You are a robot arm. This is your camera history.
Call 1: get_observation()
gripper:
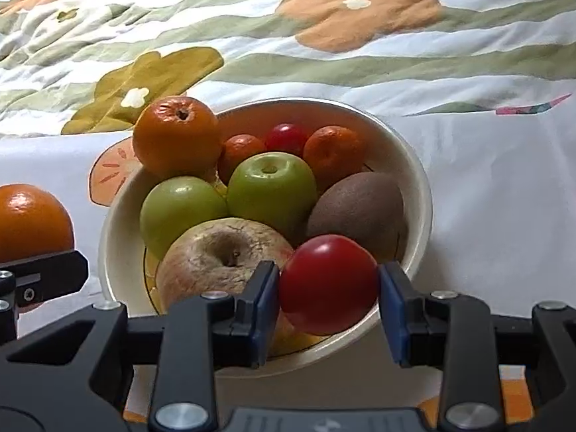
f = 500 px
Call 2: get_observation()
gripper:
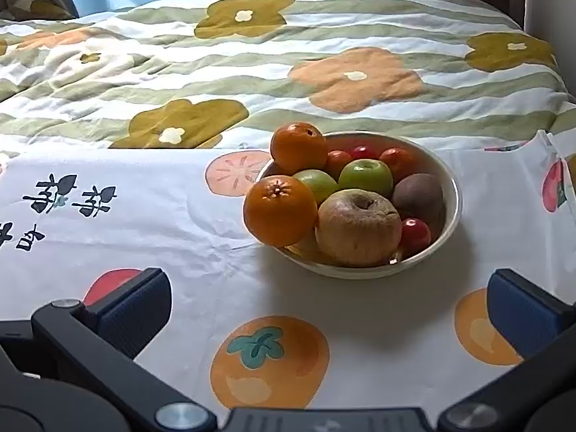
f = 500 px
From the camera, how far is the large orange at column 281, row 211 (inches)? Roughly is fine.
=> 16
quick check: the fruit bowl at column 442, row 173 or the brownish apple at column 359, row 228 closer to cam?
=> brownish apple
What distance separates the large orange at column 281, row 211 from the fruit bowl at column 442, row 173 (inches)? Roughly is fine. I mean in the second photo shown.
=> 7
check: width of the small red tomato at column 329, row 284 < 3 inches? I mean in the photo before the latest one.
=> yes
